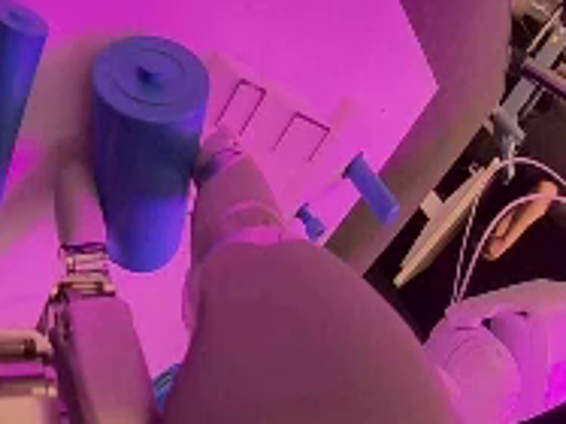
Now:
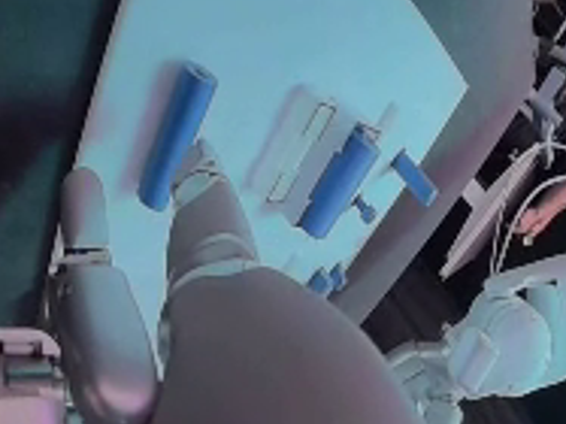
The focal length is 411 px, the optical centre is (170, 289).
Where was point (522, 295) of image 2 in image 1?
[487, 325]
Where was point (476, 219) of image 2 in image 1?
[432, 231]
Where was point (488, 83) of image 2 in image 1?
[459, 89]
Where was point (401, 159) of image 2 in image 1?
[356, 165]
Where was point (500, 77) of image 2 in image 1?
[472, 84]
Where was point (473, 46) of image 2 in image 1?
[448, 44]
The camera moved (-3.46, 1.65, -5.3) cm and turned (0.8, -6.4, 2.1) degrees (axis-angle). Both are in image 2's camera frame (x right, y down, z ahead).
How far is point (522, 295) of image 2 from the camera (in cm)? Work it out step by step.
Same point in image 1: (487, 325)
Lens distortion: too large to triangulate
Estimated depth ≈ 35.8 cm
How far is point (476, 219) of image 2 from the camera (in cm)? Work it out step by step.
Same point in image 1: (432, 231)
Lens distortion: too large to triangulate
Estimated depth ≈ 140.4 cm
